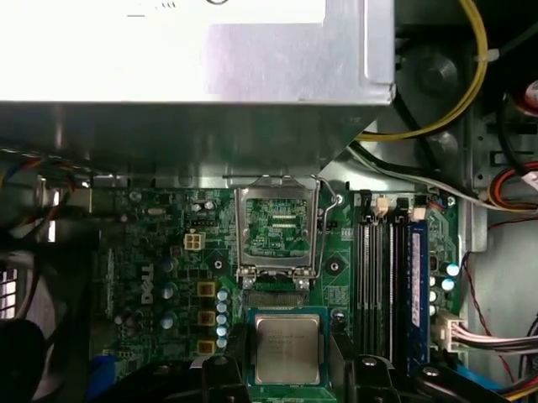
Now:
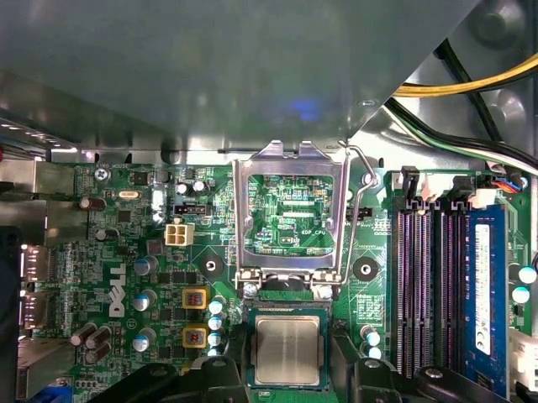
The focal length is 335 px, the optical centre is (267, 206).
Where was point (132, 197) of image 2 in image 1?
[158, 213]
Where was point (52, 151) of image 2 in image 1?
[94, 177]
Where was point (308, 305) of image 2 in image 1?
[291, 294]
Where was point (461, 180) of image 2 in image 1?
[401, 201]
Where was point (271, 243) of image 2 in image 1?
[264, 247]
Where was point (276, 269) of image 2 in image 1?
[267, 267]
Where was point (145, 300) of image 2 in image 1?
[168, 290]
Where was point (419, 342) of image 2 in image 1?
[373, 321]
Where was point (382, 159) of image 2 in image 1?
[348, 182]
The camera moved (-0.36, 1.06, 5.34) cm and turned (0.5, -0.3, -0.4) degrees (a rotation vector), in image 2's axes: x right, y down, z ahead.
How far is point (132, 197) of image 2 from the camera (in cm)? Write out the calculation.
In image 1: (158, 213)
Lens distortion: small
With the camera's turn undone = (158, 213) rotated by (-0.5, 0.3, 0.4) degrees = (160, 215)
Shift in x = 160 − 132 = 28 px
Pixels from centre = 160 − 267 = -107 px
Depth = (focal length × move right − pixels from centre × move ahead) / shift = (335 × (-0.36) − (-107) × 5.34) / 28 = (-120.6 − (-571.38)) / 28 = 450.78 / 28 = 16.1 cm
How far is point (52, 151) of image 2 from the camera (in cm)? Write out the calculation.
In image 1: (94, 177)
Lens distortion: small
With the camera's turn undone = (94, 177) rotated by (-0.5, 0.3, 0.4) degrees = (97, 179)
Shift in x = 97 − 52 = 45 px
Pixels from centre = 97 − 267 = -170 px
Depth = (focal length × move right − pixels from centre × move ahead) / shift = (335 × (-0.36) − (-170) × 5.34) / 45 = (-120.6 − (-907.8)) / 45 = 787.2 / 45 = 17.5 cm
